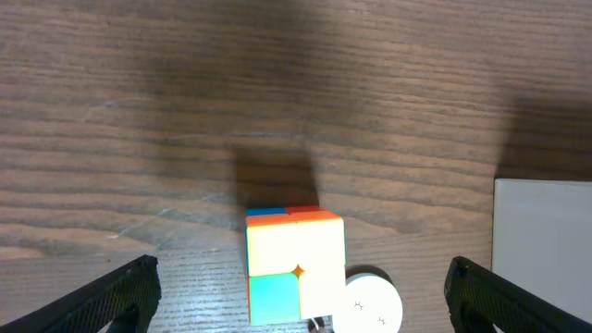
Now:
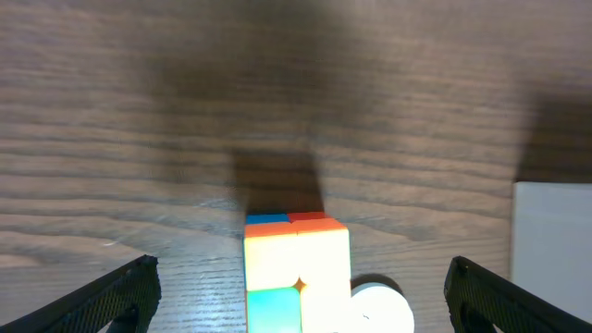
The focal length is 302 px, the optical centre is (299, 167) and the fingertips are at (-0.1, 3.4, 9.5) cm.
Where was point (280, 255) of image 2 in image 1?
[281, 243]
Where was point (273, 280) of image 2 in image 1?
[274, 266]
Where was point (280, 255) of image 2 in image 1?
[280, 243]
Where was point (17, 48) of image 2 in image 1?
[26, 47]
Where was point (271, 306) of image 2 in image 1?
[272, 291]
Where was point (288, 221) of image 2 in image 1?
[286, 213]
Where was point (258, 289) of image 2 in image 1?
[260, 275]
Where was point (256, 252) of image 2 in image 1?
[258, 240]
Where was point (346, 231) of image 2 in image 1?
[341, 221]
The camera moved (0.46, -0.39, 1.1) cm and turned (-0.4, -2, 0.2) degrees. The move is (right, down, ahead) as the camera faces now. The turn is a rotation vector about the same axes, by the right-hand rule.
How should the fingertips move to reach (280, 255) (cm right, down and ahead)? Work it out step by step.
Same point in image 1: (281, 243)
Lens distortion: small
With the camera's turn undone = (281, 243) rotated by (0.4, 2, -0.2) degrees = (292, 241)
Parallax in y = 241 − 255 = -14 px
Pixels from centre = 241 − 167 = 74 px
Depth = (focal length × move down − pixels from centre × move ahead) ÷ parallax = (302 × (-0.39) − 74 × 1.1) ÷ (-14) = (-117.78 − 81.4) ÷ (-14) = -199.18 ÷ (-14) = 14.2 cm
Right of the camera = (x − centre x) × depth ÷ focal length = (280 − 299) × 14.2 ÷ 302 = -0.9 cm
Down from the camera = (y − centre y) × depth ÷ focal length = (255 − 167) × 14.2 ÷ 302 = 4.1 cm
Offset = (right, down, depth) − fingertips = (-0.9, 4.1, 14.2) − (-0.1, 3.4, 9.5) = (-0.8, 0.7, 4.7) cm
Between the fingers? no
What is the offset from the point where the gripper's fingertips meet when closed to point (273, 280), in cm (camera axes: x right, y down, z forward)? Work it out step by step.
Same point in image 1: (274, 266)
Lens distortion: small, but the parallax is too slight for a reliable depth
Depth by eye ≈ 13.6 cm
Right of the camera = (x − centre x) × depth ÷ focal length = (273 − 299) × 13.6 ÷ 302 = -1.2 cm
Down from the camera = (y − centre y) × depth ÷ focal length = (280 − 167) × 13.6 ÷ 302 = 5.1 cm
Offset = (right, down, depth) − fingertips = (-1.2, 5.1, 13.6) − (-0.1, 3.4, 9.5) = (-1.1, 1.7, 4.1) cm
Between the fingers? no
